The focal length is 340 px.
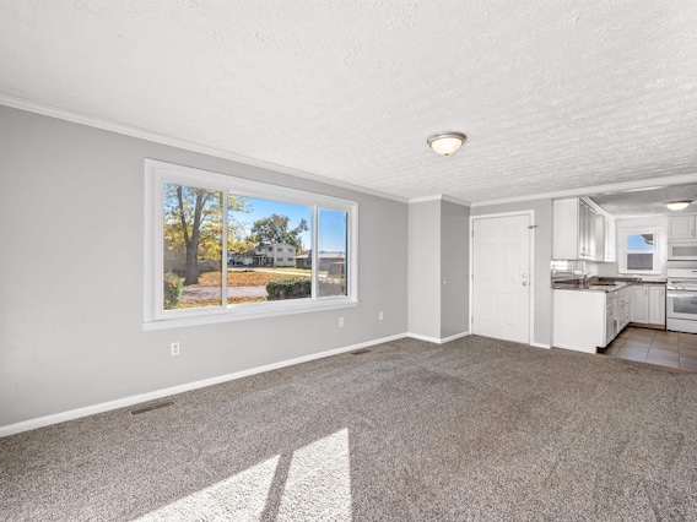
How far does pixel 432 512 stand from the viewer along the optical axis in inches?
65.3

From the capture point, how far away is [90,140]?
2.67 metres

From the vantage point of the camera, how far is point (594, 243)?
18.4 ft

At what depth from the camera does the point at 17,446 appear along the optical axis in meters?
2.23

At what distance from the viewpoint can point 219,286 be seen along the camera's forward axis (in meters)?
3.46

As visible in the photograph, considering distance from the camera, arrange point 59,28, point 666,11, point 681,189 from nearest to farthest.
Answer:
point 666,11
point 59,28
point 681,189

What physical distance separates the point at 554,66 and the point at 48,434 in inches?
154

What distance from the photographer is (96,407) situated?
8.81ft

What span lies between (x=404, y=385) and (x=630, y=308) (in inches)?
221

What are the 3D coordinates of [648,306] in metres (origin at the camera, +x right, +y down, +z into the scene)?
(5.59, 0.86, 6.30)

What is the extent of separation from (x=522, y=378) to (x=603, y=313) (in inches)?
75.7

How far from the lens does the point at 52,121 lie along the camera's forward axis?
2.52 metres

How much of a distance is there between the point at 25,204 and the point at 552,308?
593 centimetres

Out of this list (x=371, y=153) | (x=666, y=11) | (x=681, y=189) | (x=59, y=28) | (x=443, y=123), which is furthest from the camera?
(x=681, y=189)

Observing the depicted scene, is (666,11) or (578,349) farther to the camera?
(578,349)

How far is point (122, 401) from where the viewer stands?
2802 mm

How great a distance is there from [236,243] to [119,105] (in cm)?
155

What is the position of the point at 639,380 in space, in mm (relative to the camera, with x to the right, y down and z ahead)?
(3014, 1236, 3495)

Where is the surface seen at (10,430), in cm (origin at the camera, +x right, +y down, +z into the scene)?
(-230, 116, 237)

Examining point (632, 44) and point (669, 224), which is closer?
point (632, 44)

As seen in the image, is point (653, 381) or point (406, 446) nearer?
point (406, 446)

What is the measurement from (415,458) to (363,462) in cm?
32

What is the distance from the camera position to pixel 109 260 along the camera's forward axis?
2.74 meters
